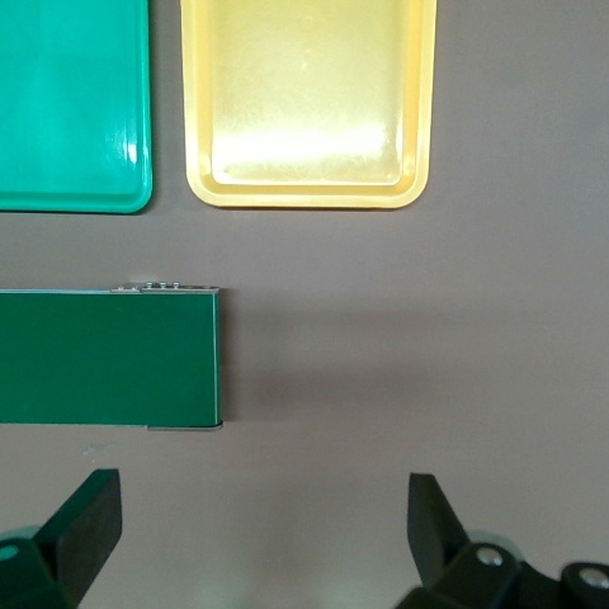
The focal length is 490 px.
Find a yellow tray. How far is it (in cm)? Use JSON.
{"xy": [311, 91], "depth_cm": 54.6}
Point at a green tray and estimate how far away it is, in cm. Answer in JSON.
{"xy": [34, 85], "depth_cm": 54.6}
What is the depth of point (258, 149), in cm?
55.7
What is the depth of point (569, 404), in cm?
60.7
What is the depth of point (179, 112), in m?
0.549
